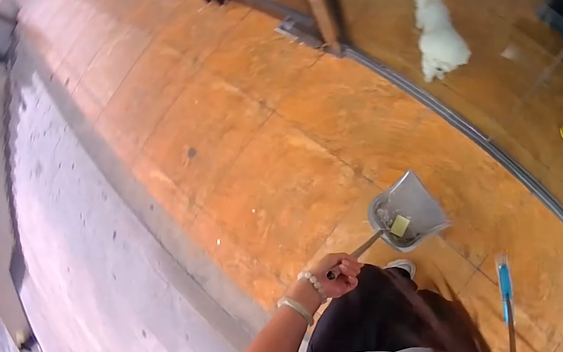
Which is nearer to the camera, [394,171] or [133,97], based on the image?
[394,171]

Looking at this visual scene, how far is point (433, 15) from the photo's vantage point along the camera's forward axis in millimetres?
1138

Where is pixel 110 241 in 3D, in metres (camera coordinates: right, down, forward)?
(-1.288, 0.415, 2.178)

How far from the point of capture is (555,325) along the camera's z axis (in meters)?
1.002

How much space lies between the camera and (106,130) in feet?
6.778

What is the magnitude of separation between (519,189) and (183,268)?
1732 mm

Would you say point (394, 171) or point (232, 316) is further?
point (232, 316)

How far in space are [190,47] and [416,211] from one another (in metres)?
1.623

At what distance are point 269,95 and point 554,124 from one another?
55.56 inches

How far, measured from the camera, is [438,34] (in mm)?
1105

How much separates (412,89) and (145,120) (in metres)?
1.505

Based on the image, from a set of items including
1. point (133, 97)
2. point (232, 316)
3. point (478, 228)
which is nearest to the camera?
point (478, 228)

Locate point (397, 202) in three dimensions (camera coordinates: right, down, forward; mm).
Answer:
(441, 94, 1207)

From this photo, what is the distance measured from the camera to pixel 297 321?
46.7 cm

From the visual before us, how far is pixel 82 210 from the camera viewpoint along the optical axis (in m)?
2.493

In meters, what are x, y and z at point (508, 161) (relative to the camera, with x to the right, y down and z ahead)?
(0.997, -0.110, 1.221)

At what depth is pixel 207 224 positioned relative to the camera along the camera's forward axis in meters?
1.599

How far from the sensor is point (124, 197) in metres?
1.969

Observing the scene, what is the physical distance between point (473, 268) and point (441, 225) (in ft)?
0.806

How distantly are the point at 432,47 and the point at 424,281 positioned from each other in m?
0.941

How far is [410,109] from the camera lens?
4.594 ft

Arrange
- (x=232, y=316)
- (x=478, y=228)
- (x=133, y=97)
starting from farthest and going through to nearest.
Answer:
(x=133, y=97)
(x=232, y=316)
(x=478, y=228)
